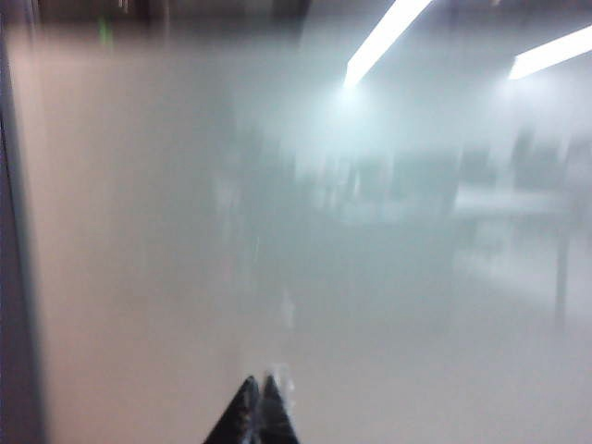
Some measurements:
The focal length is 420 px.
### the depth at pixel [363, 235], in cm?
It's about 39.1 cm away.

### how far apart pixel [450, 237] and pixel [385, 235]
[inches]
Best guess: 2.3 in.

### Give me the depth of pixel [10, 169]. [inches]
Roughly 14.2 in from the viewpoint.

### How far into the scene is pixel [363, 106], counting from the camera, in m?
Depth: 0.376 m.

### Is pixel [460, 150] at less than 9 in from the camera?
no

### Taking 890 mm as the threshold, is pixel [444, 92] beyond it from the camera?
no

